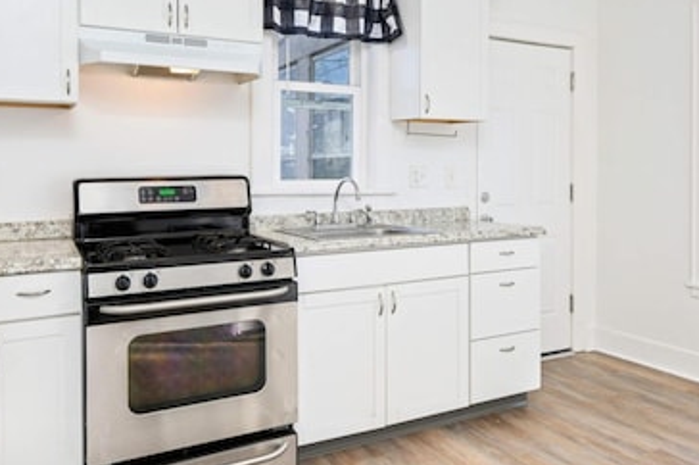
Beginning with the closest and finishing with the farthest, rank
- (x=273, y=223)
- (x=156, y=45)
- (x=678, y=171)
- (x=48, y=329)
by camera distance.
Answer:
1. (x=48, y=329)
2. (x=156, y=45)
3. (x=273, y=223)
4. (x=678, y=171)

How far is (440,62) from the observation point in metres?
3.37

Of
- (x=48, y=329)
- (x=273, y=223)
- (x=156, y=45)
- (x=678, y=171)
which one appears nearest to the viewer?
(x=48, y=329)

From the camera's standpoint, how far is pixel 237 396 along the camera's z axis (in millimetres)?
2487

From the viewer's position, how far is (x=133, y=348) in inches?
89.4

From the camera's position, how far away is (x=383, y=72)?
3547 millimetres

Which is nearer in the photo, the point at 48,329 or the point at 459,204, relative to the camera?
the point at 48,329

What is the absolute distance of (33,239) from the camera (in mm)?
2704

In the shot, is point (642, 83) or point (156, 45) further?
point (642, 83)

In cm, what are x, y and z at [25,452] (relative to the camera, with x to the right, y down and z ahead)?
(-108, 73, 221)

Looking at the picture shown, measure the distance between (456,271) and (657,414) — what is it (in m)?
1.30

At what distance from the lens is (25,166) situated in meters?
2.70

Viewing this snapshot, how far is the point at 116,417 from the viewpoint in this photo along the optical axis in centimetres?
226

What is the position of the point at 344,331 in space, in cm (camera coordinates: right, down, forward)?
(-2, 42, 280)

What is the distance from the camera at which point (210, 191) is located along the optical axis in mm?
2955

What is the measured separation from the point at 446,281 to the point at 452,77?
3.61ft

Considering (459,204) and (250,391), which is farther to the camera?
(459,204)

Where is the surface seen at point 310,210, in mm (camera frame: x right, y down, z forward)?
(-204, -118, 3378)

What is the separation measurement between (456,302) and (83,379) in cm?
166

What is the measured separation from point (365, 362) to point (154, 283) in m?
1.03

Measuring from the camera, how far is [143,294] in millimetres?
2268

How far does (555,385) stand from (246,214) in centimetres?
205

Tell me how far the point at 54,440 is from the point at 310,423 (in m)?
0.98
